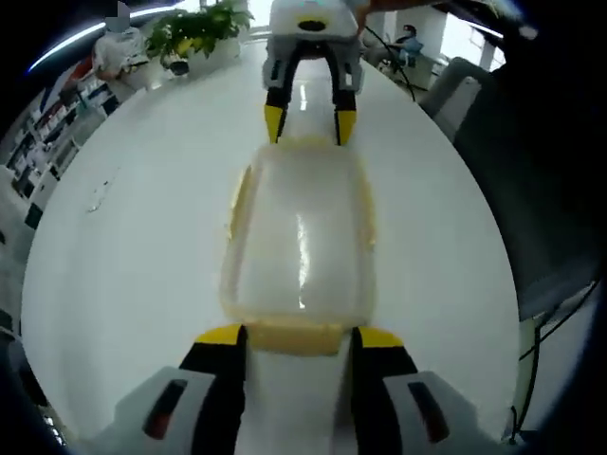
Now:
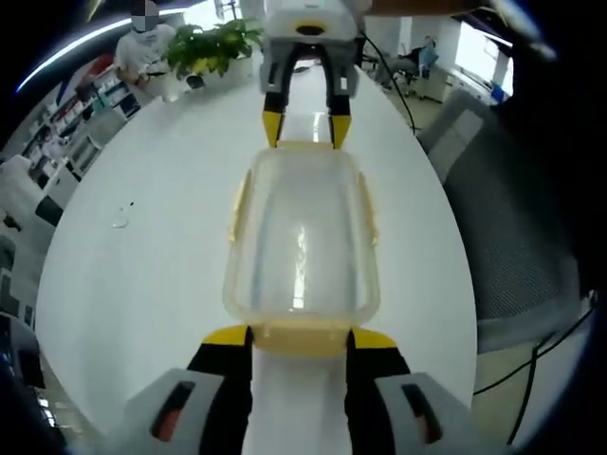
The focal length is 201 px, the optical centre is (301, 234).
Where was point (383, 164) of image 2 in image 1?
[393, 123]
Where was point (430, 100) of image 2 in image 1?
[416, 89]
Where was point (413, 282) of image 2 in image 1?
[454, 242]
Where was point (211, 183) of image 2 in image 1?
[197, 147]
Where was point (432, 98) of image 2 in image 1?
[419, 86]
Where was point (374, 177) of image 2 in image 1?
[386, 134]
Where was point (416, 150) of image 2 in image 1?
[422, 114]
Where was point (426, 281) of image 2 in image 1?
[465, 240]
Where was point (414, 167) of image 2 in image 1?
[424, 128]
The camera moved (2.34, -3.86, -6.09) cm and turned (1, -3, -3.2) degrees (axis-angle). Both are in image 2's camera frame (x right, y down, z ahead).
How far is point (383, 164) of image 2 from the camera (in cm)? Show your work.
Same point in image 1: (393, 123)
Lens distortion: too large to triangulate
Depth: about 30.7 cm
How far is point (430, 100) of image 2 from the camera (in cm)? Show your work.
Same point in image 1: (416, 89)
Lens distortion: too large to triangulate
Depth: about 233.1 cm
